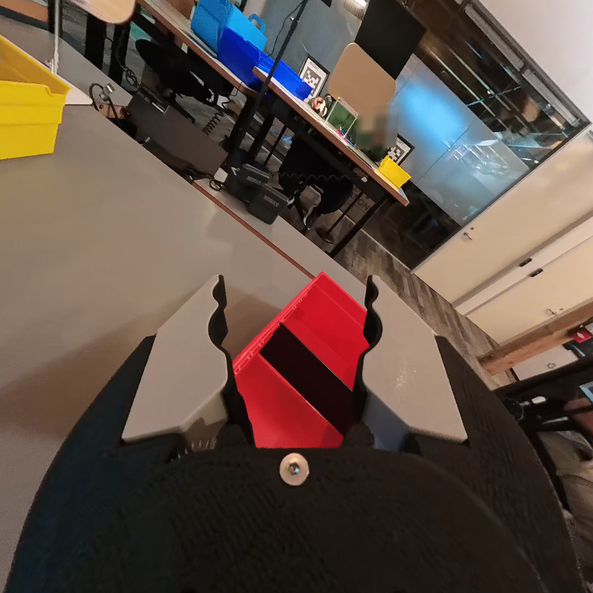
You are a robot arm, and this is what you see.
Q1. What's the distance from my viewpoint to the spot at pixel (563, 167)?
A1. ~2.98 m

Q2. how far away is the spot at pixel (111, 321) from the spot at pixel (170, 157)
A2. ~0.49 m

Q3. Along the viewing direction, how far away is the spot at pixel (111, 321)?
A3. ~0.28 m

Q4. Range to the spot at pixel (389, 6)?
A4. ~1.09 m

